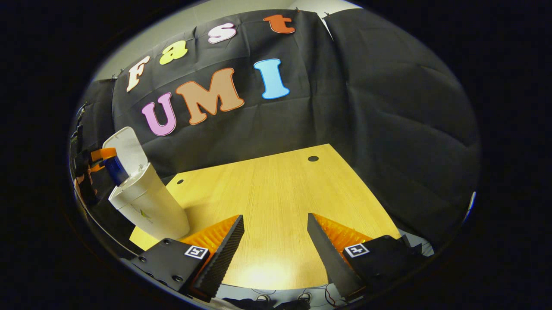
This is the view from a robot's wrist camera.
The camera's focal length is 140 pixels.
depth from camera for the point at [280, 149] 94.1 centimeters
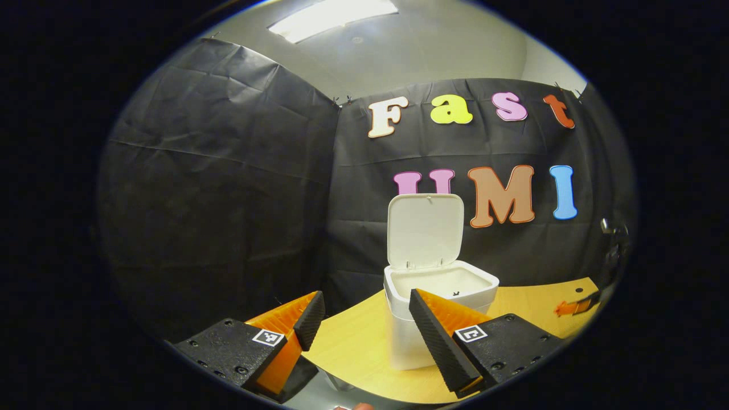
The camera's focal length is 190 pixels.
depth from camera for the point at [356, 274] 100.9 centimeters
